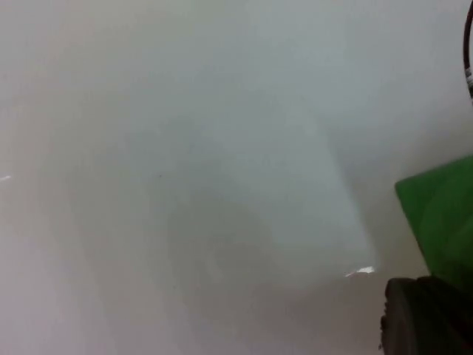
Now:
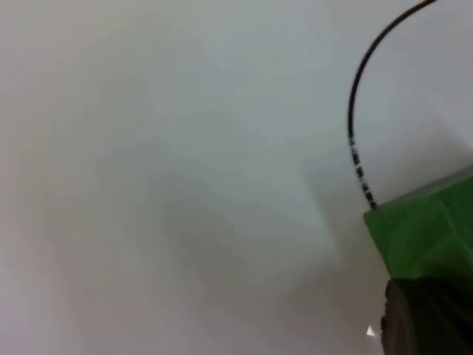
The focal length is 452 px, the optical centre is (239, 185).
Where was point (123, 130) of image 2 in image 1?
[225, 63]
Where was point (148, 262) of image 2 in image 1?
[248, 198]
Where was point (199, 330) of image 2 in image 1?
[299, 270]
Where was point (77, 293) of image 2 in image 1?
[177, 223]
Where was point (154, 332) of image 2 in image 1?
[254, 268]
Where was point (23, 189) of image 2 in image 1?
[125, 116]
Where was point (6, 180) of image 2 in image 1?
[108, 106]
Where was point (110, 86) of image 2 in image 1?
[213, 17]
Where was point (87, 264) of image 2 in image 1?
[187, 195]
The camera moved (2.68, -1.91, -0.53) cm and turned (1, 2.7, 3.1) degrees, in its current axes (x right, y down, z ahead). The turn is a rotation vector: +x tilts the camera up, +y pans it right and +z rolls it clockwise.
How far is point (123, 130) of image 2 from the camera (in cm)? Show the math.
Match in image 1: (225, 63)
Lens distortion: small
Corrected for the turn = (225, 63) rotated by (-1, -2.7, -3.1) degrees = (197, 73)
Shift in x = 197 - 123 = 74 px
Pixels from centre = 197 - 239 = -42 px
Depth = (focal length * move right - pixels from centre * move ahead) / shift = (452 * 2.68 - (-42) * (-0.53)) / 74 = (1211.36 - 22.26) / 74 = 1189.1 / 74 = 16.1 cm
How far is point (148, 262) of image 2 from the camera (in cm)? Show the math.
Match in image 1: (248, 198)
Lens distortion: small
Corrected for the turn = (248, 198) rotated by (-1, -2.7, -3.1) degrees = (228, 206)
Shift in x = 228 - 148 = 80 px
Pixels from centre = 228 - 239 = -11 px
Depth = (focal length * move right - pixels from centre * move ahead) / shift = (452 * 2.68 - (-11) * (-0.53)) / 80 = (1211.36 - 5.83) / 80 = 1205.53 / 80 = 15.1 cm
